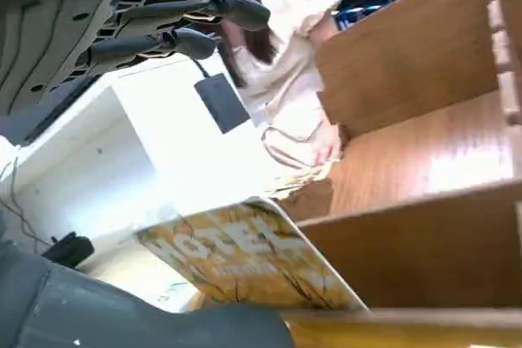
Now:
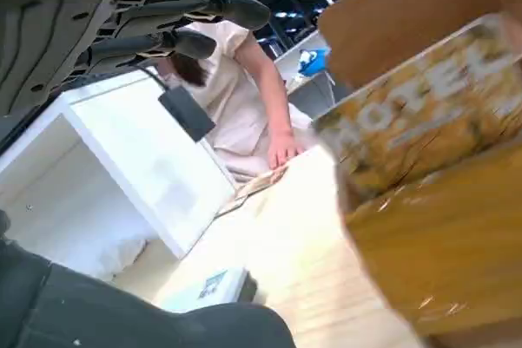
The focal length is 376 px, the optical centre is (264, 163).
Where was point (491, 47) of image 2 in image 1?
[279, 225]
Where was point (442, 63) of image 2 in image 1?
[235, 224]
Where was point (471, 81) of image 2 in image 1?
[272, 247]
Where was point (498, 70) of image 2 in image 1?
[296, 248]
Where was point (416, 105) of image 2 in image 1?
[226, 249]
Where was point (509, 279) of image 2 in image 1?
out of view
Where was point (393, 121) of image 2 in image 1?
[209, 254]
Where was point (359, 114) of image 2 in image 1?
[173, 241]
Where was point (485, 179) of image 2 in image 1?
[298, 343]
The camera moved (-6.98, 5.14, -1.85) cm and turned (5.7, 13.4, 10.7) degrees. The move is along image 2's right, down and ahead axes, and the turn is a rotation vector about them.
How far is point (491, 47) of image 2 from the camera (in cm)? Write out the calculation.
Match in image 1: (279, 225)
Lens distortion: small
With the camera's turn undone = (279, 225) rotated by (-5.7, -13.4, -10.7) degrees = (205, 270)
Disparity in x = 205 − 491 = -286 px
Pixels from centre = 205 − 264 = -59 px
Depth = (focal length × move right − pixels from centre × move ahead) / disparity = (376 × (-6.98) − (-59) × (-1.85)) / (-286) = (-2624.48 − 109.15) / (-286) = -2733.63 / (-286) = 9.6 cm
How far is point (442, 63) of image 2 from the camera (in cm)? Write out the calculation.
Match in image 1: (235, 224)
Lens distortion: small
With the camera's turn undone = (235, 224) rotated by (-5.7, -13.4, -10.7) degrees = (159, 280)
Disparity in x = 159 − 442 = -283 px
Pixels from centre = 159 − 264 = -105 px
Depth = (focal length × move right − pixels from centre × move ahead) / disparity = (376 × (-6.98) − (-105) × (-1.85)) / (-283) = (-2624.48 − 194.25) / (-283) = -2818.73 / (-283) = 10.0 cm
